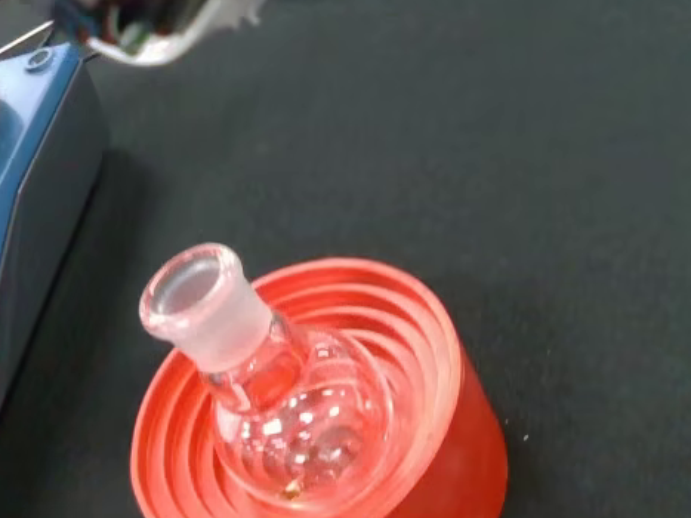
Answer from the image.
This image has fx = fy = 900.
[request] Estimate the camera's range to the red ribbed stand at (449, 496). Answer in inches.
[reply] 8.8 inches
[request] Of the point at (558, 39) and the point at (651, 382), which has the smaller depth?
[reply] the point at (651, 382)
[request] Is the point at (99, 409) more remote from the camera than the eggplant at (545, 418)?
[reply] not in view
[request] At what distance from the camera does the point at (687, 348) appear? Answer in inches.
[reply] 10.3 inches
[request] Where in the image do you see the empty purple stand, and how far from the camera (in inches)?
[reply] no empty purple stand visible
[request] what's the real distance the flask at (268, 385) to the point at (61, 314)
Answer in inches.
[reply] 6.9 inches
